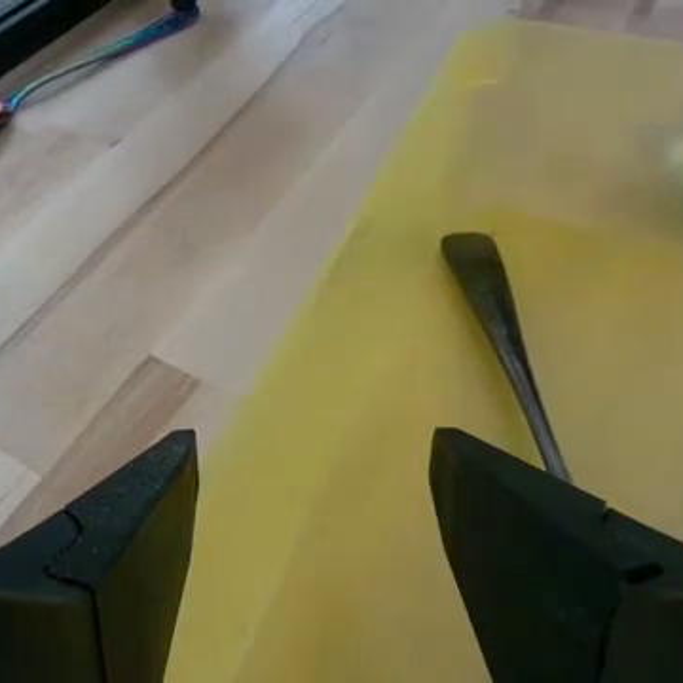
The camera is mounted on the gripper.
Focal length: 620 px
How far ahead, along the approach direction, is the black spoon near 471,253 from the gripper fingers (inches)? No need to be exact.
Roughly 5 inches.
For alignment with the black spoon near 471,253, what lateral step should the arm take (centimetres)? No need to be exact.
7 centimetres right.
